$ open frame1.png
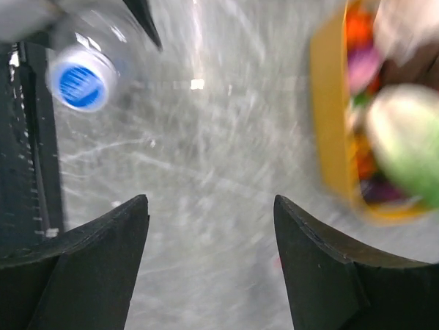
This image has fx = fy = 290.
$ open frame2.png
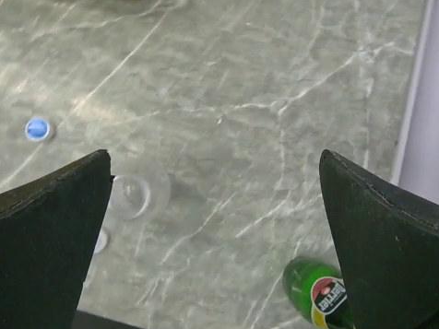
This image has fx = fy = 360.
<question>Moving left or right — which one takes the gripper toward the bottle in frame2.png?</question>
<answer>right</answer>
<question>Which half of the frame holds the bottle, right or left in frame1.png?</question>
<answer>left</answer>
